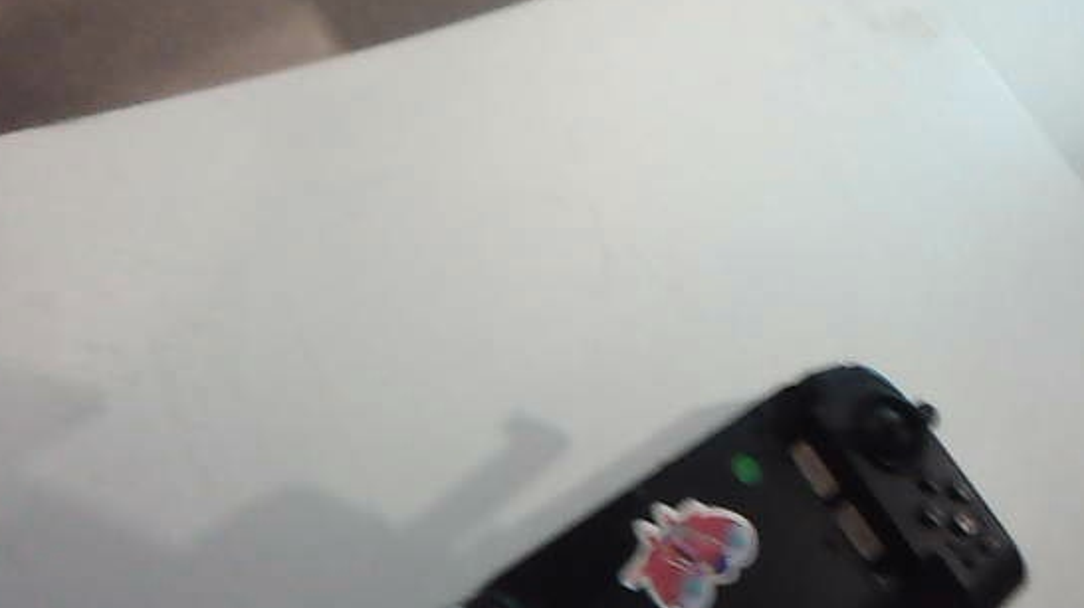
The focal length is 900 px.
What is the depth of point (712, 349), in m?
0.376
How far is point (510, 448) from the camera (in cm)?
32.5
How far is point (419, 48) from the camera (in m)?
0.392
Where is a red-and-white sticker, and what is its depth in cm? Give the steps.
Position in the image: (696, 547)
Opposite edges: (639, 543), (740, 573)
Apparent size = √((740 − 639)² + (573 − 543)²) = 105 px
Real size ≈ 3.6 cm
Depth = focal length × real size / apparent size = 900 × 3.6 / 105 = 30.9 cm
